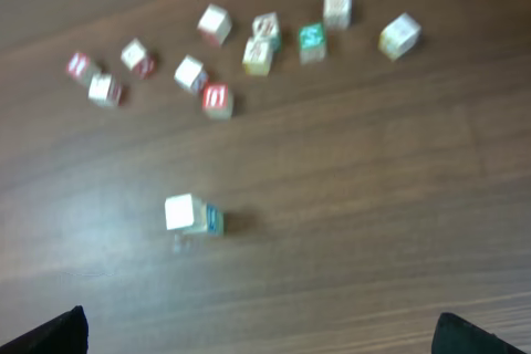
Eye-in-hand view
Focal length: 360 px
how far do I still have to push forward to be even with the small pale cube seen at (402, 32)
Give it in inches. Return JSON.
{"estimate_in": 15.6}
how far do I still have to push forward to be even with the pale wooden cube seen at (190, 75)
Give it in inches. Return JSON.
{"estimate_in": 16.7}
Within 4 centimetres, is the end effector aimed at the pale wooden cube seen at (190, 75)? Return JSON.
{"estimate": false}
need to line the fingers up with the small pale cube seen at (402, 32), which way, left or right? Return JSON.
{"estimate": "right"}
